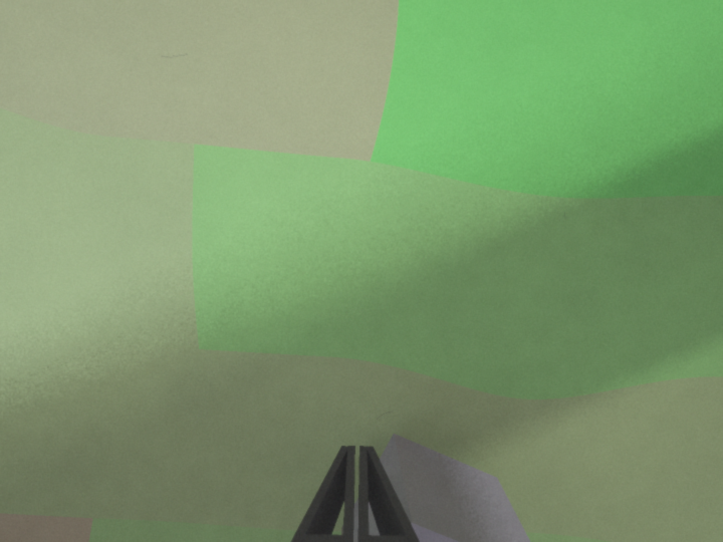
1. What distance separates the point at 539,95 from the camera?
about 11.3 centimeters
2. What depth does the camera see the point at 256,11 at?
about 10.6 centimeters
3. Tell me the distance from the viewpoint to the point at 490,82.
about 11.2 centimeters
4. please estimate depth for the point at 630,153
about 11.7 centimeters
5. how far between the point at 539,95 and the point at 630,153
about 2.8 centimeters
